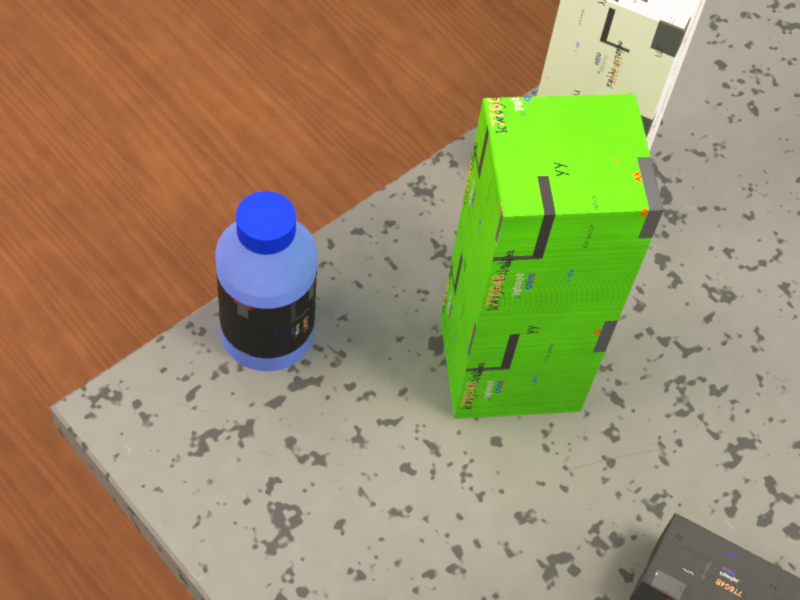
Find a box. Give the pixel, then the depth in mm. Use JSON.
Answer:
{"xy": [545, 250], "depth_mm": 626}

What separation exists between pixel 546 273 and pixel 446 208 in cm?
20.7

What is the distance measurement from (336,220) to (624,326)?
0.182m

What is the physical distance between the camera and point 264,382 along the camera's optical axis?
77.0cm

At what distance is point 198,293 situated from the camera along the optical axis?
5.163 ft

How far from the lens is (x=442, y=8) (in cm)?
183.2

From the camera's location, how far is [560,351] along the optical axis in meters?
0.711

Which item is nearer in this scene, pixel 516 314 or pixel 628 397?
pixel 516 314

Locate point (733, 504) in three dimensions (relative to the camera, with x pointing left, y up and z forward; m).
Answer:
(-0.182, -0.111, 0.752)

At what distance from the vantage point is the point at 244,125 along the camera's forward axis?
1705 mm

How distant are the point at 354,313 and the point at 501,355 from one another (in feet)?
0.397

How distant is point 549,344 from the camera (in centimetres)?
70.3

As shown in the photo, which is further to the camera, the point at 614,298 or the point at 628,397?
the point at 628,397

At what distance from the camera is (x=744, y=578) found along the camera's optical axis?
0.691 meters

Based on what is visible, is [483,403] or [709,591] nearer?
[709,591]

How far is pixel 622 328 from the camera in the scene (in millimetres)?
806

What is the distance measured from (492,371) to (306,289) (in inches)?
4.18

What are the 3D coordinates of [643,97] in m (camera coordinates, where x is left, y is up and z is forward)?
(-0.128, 0.106, 0.724)
